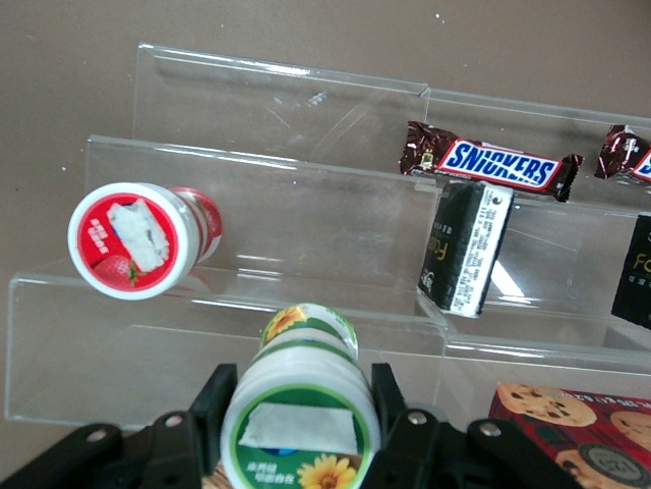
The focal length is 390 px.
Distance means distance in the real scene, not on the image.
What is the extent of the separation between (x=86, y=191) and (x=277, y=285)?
18.4 cm

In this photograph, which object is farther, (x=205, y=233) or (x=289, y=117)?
(x=289, y=117)

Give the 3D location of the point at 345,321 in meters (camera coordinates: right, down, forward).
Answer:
(0.008, 0.039, 0.202)

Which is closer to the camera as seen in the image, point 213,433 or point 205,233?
point 213,433

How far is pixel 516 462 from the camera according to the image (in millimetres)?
87

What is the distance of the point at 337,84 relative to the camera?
0.336m

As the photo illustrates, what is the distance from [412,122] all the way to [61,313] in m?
0.341

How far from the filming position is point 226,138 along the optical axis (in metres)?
0.337

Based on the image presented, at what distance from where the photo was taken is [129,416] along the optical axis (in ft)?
0.700

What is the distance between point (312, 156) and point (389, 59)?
10.6 cm

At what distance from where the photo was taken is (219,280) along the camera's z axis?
323 mm

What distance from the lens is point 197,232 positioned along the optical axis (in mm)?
196

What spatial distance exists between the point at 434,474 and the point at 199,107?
32.6cm

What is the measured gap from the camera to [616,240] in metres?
0.362

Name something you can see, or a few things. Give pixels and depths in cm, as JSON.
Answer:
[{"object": "green-lidded white gum canister", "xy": [302, 409], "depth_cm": 12.3}]

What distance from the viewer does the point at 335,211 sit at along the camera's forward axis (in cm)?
34.9

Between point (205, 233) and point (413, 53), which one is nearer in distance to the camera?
point (205, 233)

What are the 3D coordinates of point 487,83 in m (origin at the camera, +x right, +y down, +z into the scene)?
(0.139, -0.143, 0.343)
